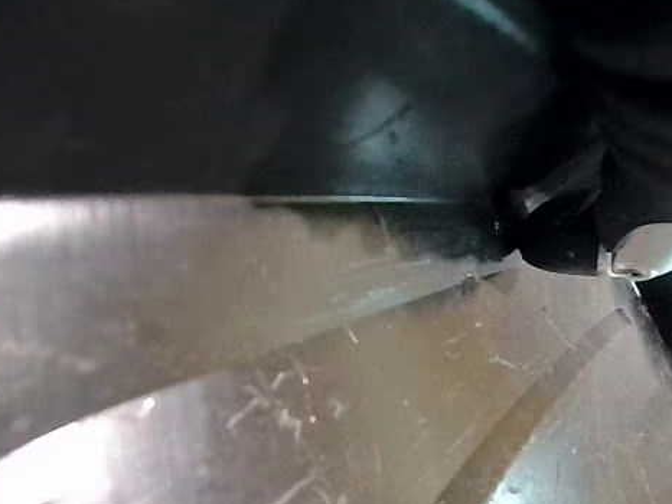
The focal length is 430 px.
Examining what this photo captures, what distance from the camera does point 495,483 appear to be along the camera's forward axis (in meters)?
0.078

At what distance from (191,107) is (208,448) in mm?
40

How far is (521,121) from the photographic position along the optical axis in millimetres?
78

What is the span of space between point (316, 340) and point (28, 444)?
3.6 cm

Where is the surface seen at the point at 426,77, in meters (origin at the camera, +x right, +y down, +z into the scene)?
(0.013, -0.024, 0.063)

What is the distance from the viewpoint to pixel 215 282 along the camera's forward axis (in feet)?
0.205

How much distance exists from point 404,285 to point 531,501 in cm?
5.2

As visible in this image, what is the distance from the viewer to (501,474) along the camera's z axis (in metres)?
0.080

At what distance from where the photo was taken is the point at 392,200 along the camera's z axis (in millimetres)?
87

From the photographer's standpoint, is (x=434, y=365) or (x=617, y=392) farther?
(x=617, y=392)

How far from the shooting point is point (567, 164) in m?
0.090

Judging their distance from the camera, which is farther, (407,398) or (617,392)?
(617,392)

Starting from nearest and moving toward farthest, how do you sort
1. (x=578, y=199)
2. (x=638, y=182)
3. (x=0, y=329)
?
(x=0, y=329) → (x=638, y=182) → (x=578, y=199)

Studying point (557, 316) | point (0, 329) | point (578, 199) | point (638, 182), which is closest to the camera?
point (0, 329)

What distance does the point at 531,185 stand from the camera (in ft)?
0.320

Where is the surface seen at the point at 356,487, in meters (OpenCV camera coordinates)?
(0.003, 0.035, 0.062)

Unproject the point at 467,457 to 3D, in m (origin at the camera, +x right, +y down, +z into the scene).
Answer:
(0.025, 0.039, 0.078)

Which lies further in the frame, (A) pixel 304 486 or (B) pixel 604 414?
(B) pixel 604 414

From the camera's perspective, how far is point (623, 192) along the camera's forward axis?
0.237 feet

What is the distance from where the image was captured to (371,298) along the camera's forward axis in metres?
0.076

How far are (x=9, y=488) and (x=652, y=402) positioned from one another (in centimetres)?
16.3

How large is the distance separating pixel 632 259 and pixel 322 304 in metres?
0.065
